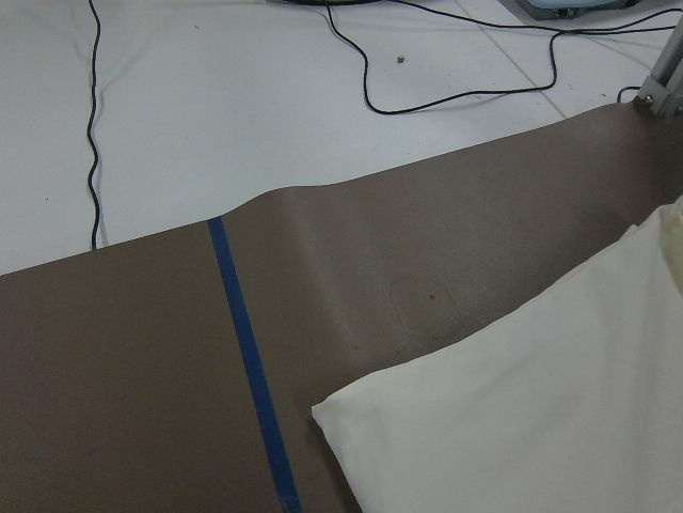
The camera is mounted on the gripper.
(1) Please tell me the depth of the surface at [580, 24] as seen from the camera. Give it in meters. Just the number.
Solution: 0.685
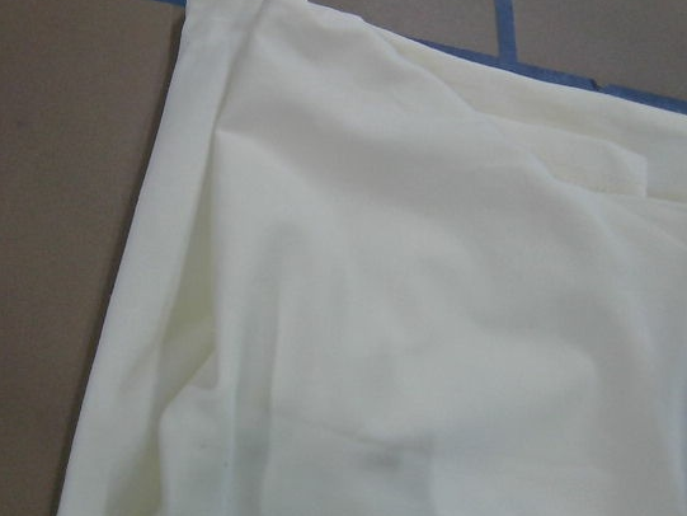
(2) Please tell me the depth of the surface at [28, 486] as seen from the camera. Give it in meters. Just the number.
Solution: 0.172
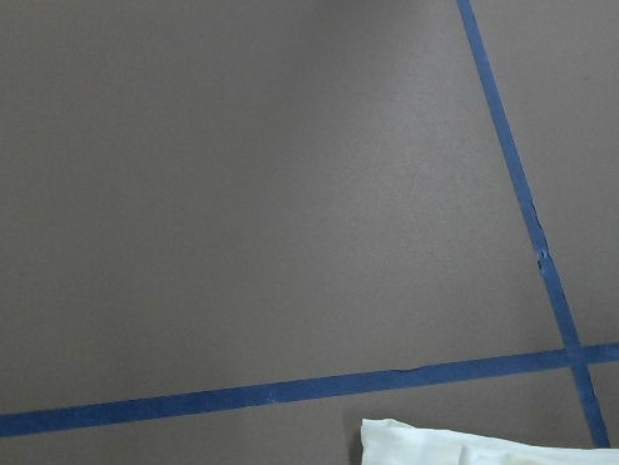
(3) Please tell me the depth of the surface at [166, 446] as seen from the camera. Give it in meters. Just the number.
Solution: 0.269
